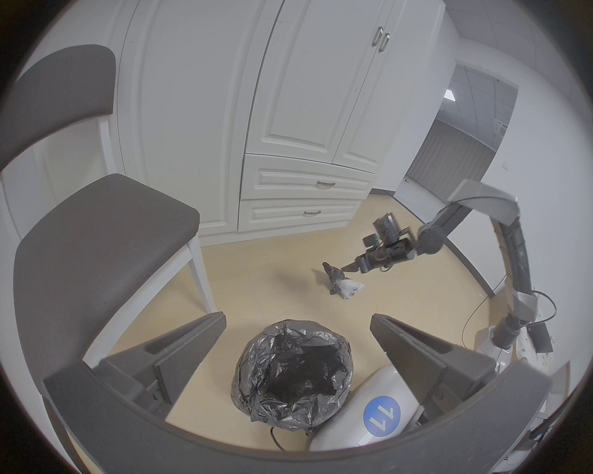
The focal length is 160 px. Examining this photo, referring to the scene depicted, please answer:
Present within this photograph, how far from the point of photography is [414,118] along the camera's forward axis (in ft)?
4.426

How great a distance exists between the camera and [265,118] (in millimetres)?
441

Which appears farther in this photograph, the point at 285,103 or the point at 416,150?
the point at 416,150

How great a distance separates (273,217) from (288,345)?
22.52 inches

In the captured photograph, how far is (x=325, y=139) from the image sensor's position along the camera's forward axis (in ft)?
1.943

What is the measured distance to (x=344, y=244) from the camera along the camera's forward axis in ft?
3.369

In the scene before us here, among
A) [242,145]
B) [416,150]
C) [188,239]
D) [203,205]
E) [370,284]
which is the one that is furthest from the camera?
[416,150]

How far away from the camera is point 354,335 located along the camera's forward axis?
0.586 meters

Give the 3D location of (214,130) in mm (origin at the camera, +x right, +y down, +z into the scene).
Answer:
(-248, -324, 396)

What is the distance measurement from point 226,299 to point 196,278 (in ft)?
0.904

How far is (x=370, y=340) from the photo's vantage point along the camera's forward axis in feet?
1.914

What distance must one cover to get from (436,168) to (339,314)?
19.360ft

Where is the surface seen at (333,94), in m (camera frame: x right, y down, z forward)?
(0.135, -0.525, 0.459)

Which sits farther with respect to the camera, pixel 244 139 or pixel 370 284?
pixel 370 284

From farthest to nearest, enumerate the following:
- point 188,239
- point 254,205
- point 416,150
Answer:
point 416,150
point 254,205
point 188,239

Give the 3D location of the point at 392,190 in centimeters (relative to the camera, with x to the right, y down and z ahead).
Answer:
(152.1, -74.8, 225.2)

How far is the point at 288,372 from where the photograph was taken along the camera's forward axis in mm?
402

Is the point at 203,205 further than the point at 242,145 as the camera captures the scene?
Yes

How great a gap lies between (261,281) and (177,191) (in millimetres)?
485

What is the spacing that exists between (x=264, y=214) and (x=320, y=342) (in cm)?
57.5

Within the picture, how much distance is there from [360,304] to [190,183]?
2.890 ft

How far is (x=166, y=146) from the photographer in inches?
13.91

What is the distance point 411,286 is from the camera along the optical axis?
90.4cm
